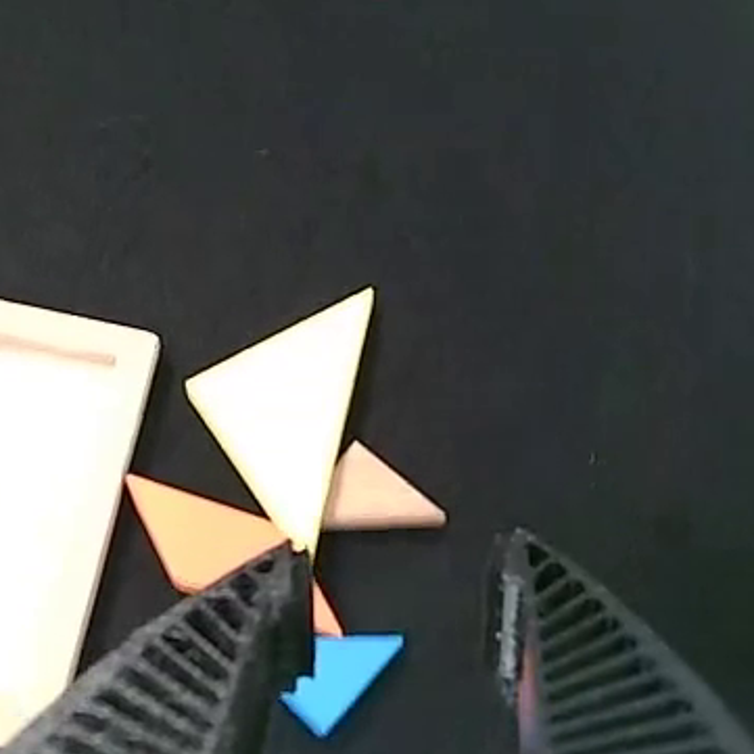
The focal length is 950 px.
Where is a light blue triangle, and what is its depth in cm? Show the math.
Pixel: (341, 677)
Opposite edges: (297, 715), (368, 633)
Apparent span = sqrt((368 - 297)**2 + (715 - 633)**2) = 108 px
Real span ~ 2.9 cm
Depth = focal length * real span / apparent span = 950 * 2.9 / 108 = 25.5 cm
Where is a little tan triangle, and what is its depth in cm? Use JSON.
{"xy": [377, 496], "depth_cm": 27.7}
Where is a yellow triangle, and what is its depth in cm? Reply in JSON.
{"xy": [283, 406], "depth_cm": 28.1}
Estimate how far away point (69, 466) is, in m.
0.263
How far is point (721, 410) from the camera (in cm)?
30.8
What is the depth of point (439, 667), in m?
0.264
